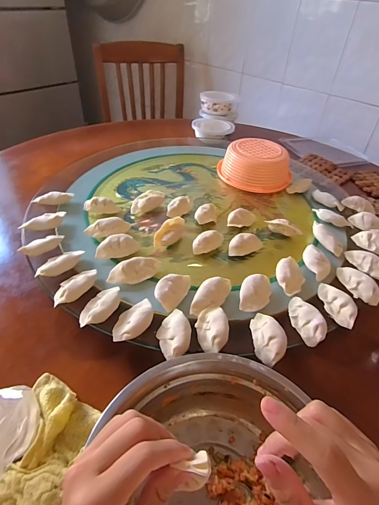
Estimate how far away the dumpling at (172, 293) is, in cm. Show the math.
Edge pixels: (158, 301), (189, 276)
True size ≈ 5.7 cm
Size in pixels = √((189 − 158)² + (301 − 276)²) = 40 px
Focal length ≈ 310 px
Depth = focal length × true size / size in pixels = 310 × 5.7 / 40 = 44.2 cm
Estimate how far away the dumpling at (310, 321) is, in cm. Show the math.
Edge pixels: (291, 299), (322, 341)
True size ≈ 7.1 cm
Size in pixels = √((322 − 291)² + (341 − 299)²) = 52 px
Depth = focal length × true size / size in pixels = 310 × 7.1 / 52 = 42.3 cm
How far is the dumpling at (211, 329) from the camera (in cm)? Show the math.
Edge pixels: (211, 307), (211, 352)
True size ≈ 5.8 cm
Size in pixels = 352 − 307 = 45 px
Depth = focal length × true size / size in pixels = 310 × 5.8 / 45 = 40.0 cm
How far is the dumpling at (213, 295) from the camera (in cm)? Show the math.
Edge pixels: (219, 277), (196, 318)
True size ≈ 6.7 cm
Size in pixels = √((219 − 196)² + (318 − 277)²) = 47 px
Depth = focal length × true size / size in pixels = 310 × 6.7 / 47 = 44.2 cm
